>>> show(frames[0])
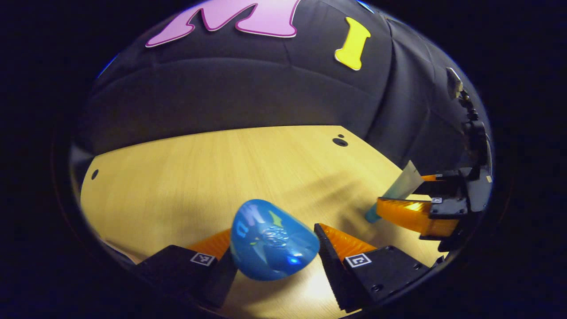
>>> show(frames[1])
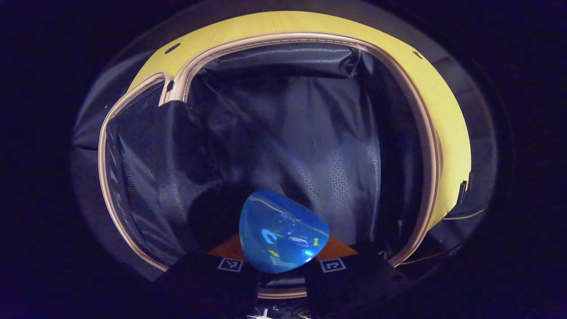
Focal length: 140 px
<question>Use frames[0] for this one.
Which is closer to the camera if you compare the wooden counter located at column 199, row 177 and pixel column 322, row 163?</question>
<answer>The wooden counter located at column 199, row 177</answer>
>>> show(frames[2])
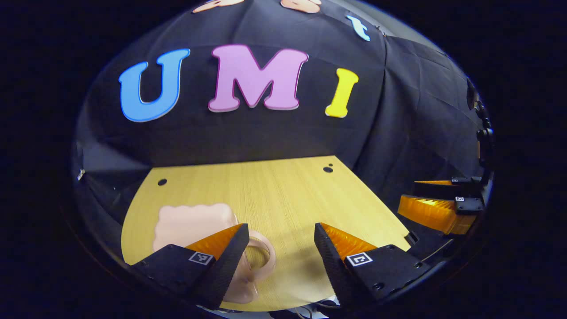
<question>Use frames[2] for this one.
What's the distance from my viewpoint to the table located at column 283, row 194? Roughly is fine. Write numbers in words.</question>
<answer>Fifty-six centimetres</answer>
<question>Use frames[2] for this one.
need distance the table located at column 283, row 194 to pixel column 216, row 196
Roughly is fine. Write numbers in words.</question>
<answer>Twenty-seven centimetres</answer>
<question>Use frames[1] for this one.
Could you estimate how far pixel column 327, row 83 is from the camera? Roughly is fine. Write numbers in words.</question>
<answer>Thirteen centimetres</answer>
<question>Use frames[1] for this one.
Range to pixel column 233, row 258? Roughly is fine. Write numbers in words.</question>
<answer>Seven centimetres</answer>
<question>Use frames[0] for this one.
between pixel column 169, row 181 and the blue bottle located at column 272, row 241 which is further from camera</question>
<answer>Pixel column 169, row 181</answer>
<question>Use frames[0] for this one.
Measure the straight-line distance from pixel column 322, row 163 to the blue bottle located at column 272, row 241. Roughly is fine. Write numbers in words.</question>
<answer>Twenty-seven centimetres</answer>
